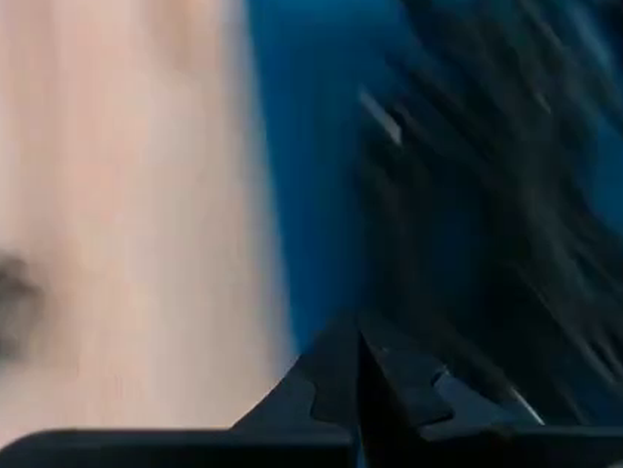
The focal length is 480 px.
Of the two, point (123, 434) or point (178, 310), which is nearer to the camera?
point (123, 434)

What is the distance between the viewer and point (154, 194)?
229 mm

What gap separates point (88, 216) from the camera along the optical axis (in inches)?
9.20

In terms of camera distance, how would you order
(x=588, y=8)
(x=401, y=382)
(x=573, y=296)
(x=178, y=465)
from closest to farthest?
(x=178, y=465), (x=401, y=382), (x=573, y=296), (x=588, y=8)

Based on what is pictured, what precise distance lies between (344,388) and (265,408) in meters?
0.012

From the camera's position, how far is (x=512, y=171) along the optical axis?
0.658 ft

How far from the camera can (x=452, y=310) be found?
0.634 feet

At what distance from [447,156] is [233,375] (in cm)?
13.1

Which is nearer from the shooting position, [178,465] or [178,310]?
[178,465]

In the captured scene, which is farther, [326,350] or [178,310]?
[178,310]

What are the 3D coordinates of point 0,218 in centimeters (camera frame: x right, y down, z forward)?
(-15.9, -0.8, 24.3)

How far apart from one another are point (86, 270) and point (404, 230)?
0.150 metres

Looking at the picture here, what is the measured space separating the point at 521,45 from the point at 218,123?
0.140 m

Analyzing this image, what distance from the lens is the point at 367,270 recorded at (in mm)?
200

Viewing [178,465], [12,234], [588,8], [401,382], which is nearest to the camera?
[178,465]

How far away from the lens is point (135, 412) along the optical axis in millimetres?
210

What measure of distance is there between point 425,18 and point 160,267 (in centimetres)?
16.5

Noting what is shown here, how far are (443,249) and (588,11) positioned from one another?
0.400 ft

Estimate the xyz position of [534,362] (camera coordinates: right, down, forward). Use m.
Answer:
(0.086, 0.050, 0.184)

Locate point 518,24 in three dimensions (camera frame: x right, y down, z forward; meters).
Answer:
(0.090, -0.091, 0.211)

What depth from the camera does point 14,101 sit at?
257 mm

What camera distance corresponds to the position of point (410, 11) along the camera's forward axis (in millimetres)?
218

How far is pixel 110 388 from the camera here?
0.214 m
